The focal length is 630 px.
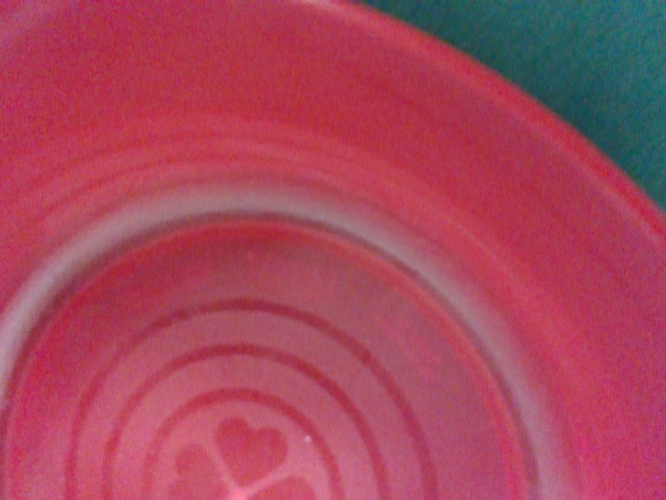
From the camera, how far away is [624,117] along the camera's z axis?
0.133 m

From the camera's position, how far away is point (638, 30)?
13.3cm

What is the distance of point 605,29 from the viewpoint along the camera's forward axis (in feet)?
0.437

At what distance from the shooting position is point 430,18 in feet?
0.438

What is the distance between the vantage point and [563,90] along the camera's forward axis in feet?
0.438

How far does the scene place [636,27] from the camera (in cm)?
13.3

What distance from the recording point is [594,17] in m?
0.133

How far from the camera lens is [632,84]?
13.3 centimetres

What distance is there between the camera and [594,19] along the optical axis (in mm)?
133
